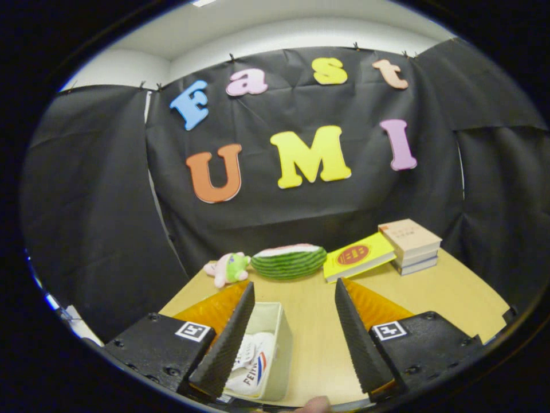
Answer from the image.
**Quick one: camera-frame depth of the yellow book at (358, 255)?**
About 61.1 centimetres.

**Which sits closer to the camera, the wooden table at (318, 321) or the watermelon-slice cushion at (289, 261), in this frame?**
The wooden table.

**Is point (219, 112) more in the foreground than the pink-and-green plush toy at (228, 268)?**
No.

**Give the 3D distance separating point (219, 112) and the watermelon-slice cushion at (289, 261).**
About 86.5 centimetres.

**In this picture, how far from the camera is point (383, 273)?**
About 56.4 centimetres.

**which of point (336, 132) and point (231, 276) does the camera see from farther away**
Point (336, 132).

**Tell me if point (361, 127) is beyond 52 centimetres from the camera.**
Yes.

